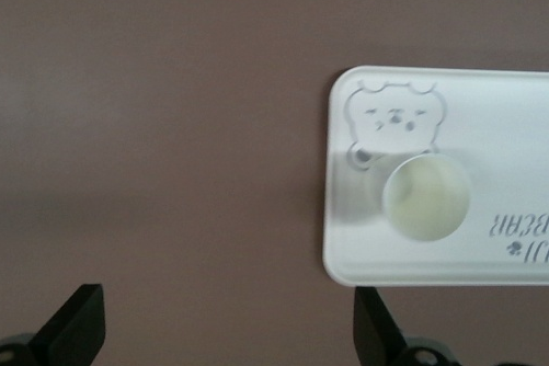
What left/right and up/down correction puts the tray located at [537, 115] dead ahead of the jaws?
a. left by 12 in, down by 3 in
b. left by 12 in, up by 3 in
c. right by 12 in, up by 3 in
d. right by 12 in, down by 3 in
Answer: c.
How far away along the pointing direction is the tray from the gripper fingertips?
a. 7 in
b. 11 in
c. 4 in
Answer: b.
